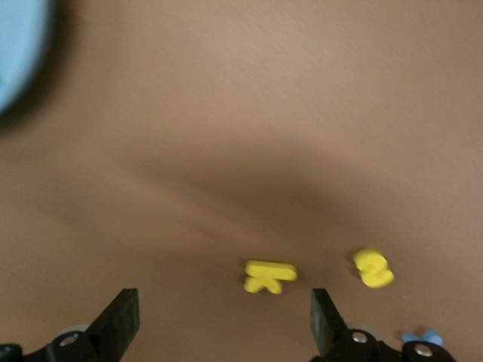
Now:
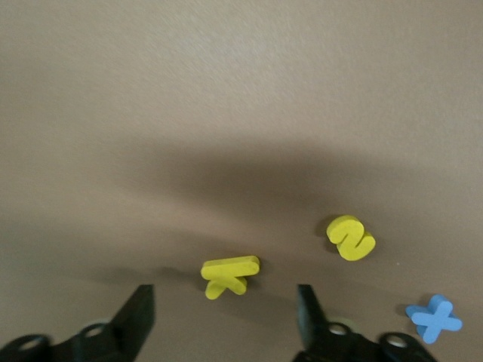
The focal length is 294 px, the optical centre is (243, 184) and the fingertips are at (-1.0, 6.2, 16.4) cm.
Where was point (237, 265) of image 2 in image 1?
[277, 270]
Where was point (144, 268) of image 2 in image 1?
[193, 255]
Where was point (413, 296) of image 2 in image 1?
[413, 326]
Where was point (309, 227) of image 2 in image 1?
[340, 252]
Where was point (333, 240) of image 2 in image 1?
[360, 267]
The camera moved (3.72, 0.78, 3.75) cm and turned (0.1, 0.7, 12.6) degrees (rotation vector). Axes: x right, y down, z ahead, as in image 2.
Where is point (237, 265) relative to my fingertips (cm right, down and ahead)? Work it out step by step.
Match in image 1: (277, 270)
Lens distortion: small
Corrected for the turn = (277, 270) rotated by (-0.1, -0.7, -12.6) degrees = (291, 261)
Parallax in x = 291 - 237 = 54 px
Pixels from centre = 291 - 243 = 48 px
Depth = (focal length × move right - pixels from centre × move ahead) / parallax = (294 × 3.72 - 48 × 3.75) / 54 = (1093.68 - 180) / 54 = 913.68 / 54 = 16.9 cm
Right of the camera = (x - centre x) × depth / focal length = (237 - 243) × 16.9 / 294 = -0.3 cm
Down from the camera = (y - centre y) × depth / focal length = (265 - 184) × 16.9 / 294 = 4.7 cm
From the fingertips = (right, down, depth) - fingertips = (-0.3, 4.7, 16.9) - (-1.0, 6.2, 16.4) = (0.7, -1.5, 0.5) cm
Would the fingertips close on that exact spot? maybe
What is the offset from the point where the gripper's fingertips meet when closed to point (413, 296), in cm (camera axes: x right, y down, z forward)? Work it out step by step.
Match in image 1: (413, 326)
Lens distortion: small
Corrected for the turn = (413, 326) rotated by (-0.1, -0.7, -12.6) degrees = (435, 286)
Parallax in x = 435 - 413 = 22 px
Pixels from centre = 435 - 243 = 192 px
Depth = (focal length × move right - pixels from centre × move ahead) / parallax = (294 × 3.72 - 192 × 3.75) / 22 = (1093.68 - 720) / 22 = 373.68 / 22 = 17.0 cm
Right of the camera ≈ 10.0 cm
Down from the camera ≈ 6.6 cm
From the fingertips = (right, down, depth) - fingertips = (10.0, 6.6, 17.0) - (-1.0, 6.2, 16.4) = (11.0, 0.4, 0.6) cm
Would the fingertips close on that exact spot? no
